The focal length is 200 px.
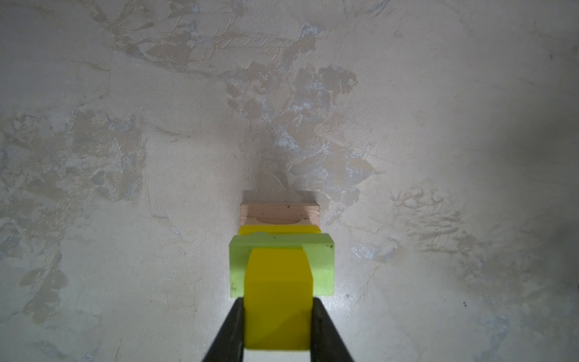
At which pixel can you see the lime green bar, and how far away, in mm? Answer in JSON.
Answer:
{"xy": [324, 266], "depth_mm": 115}

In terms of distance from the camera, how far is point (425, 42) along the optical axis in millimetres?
198

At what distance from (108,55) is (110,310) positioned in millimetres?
240

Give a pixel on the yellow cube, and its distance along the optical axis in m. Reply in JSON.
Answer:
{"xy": [277, 275], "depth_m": 0.086}

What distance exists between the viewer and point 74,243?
20.5cm

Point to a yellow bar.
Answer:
[248,230]

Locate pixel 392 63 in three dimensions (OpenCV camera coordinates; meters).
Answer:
(0.113, -0.103, 0.198)

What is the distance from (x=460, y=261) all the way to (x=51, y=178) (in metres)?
0.42

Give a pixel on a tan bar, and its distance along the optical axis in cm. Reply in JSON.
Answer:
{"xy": [279, 212], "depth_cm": 18.9}

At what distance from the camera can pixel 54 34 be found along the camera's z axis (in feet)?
0.64

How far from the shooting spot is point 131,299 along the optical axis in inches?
8.19

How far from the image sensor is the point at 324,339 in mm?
66

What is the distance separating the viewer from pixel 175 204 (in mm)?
203

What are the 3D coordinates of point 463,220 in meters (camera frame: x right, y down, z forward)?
(0.191, 0.044, 0.207)

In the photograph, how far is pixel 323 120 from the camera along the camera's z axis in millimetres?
200

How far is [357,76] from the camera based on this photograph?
0.20 meters

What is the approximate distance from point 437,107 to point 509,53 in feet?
0.28

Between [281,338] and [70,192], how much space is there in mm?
245
